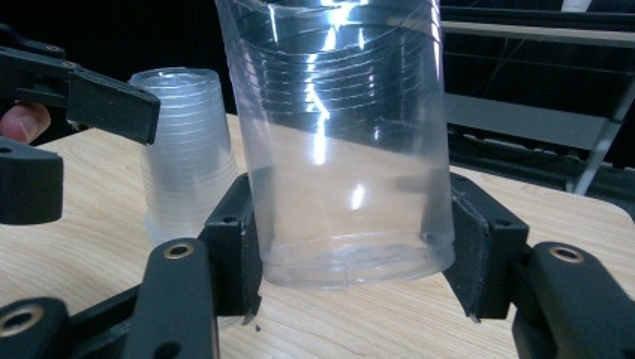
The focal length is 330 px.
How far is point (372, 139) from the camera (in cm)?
7.5
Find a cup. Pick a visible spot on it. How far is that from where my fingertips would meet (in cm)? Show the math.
Where the fingertips would meet: pixel (342, 204), depth ≈ 11.2 cm
Cup: pixel (340, 141), depth ≈ 7.5 cm
Ahead = object depth − fingertip depth = 7.5 − 11.2 = -3.7 cm
Right of the fingertips ≈ -0.3 cm
Down from the fingertips ≈ -1.7 cm
Total distance = √(ahead² + right² + down²) = √((-3.7)² + (-0.3)² + (-1.7)²) = 4.1 cm
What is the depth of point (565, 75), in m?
1.619
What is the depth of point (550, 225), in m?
0.374
